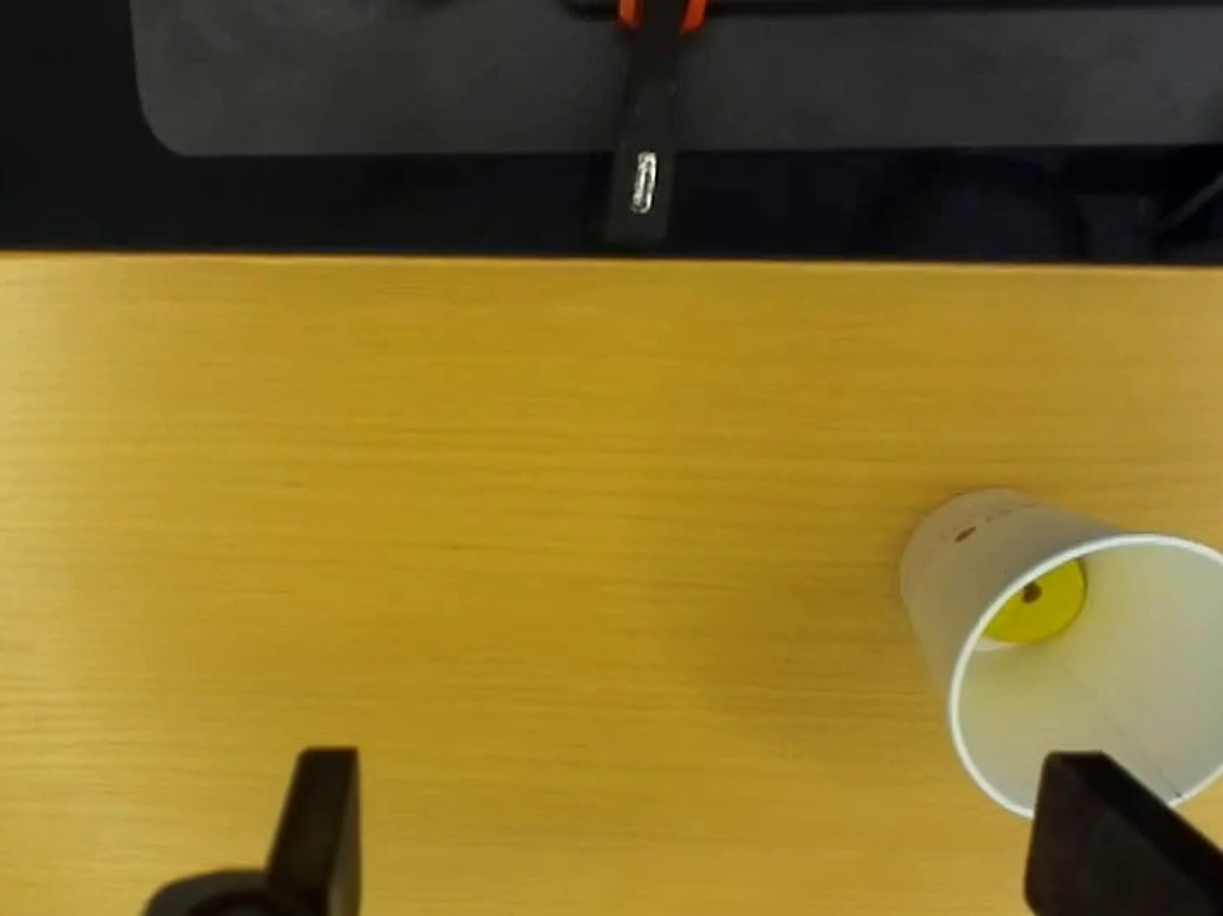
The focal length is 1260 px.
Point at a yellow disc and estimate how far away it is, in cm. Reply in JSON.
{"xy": [1055, 611], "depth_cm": 45.2}
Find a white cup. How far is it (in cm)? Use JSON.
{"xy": [1139, 688], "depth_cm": 40.6}
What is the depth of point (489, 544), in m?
0.463
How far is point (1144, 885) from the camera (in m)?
0.134
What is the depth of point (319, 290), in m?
0.438
